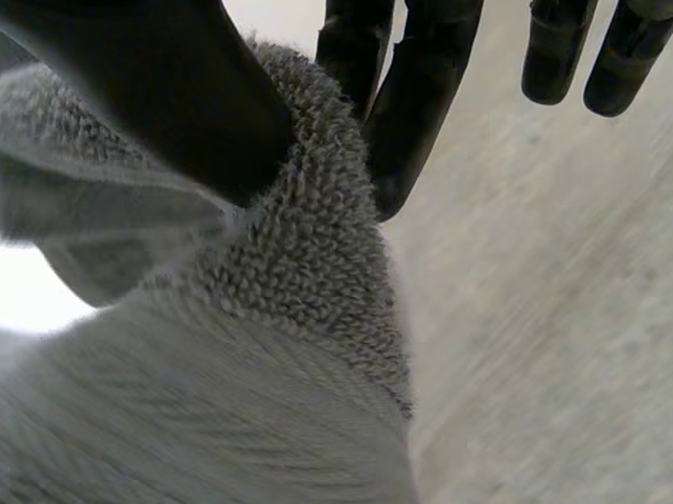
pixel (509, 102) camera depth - 0.719 m
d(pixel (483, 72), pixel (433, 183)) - 0.168 m
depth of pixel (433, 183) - 0.755 m
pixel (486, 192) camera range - 0.701 m
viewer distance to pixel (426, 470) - 0.638 m
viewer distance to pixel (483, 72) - 0.760 m
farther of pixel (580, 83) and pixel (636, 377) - Pixel (580, 83)
